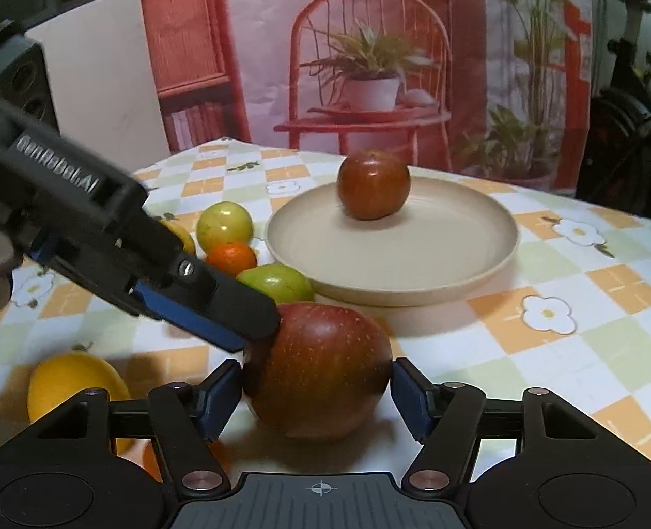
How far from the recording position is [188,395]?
0.10 m

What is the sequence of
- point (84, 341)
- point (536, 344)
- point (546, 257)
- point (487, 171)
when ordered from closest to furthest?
point (536, 344)
point (84, 341)
point (546, 257)
point (487, 171)

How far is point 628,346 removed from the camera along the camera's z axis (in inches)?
7.11

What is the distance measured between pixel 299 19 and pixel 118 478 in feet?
3.07

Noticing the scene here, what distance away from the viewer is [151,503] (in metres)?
0.05

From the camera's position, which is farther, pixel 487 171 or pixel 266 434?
pixel 487 171

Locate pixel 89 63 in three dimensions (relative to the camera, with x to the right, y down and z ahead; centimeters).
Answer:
(-76.6, -66.7, 96.3)

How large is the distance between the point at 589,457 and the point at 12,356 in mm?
337

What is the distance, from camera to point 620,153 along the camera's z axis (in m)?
0.90

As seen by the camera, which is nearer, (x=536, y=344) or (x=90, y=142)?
(x=536, y=344)

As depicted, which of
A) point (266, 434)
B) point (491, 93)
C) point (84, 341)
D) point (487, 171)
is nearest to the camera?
point (266, 434)

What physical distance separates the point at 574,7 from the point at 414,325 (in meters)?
1.17

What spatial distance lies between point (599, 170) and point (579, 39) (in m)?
0.43

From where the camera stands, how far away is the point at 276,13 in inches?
29.54

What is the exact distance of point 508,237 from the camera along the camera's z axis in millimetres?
266

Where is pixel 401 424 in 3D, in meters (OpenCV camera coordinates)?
(0.035, 0.074, 0.166)

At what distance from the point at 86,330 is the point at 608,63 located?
1.44 m

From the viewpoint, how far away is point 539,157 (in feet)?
3.31

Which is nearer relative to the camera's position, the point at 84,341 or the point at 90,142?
the point at 84,341

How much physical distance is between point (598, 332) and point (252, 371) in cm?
20.8

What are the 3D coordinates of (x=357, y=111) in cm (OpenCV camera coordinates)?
(8.0, -38.0, 90.5)

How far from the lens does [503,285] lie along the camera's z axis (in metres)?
0.25

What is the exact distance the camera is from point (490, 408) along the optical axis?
85 mm
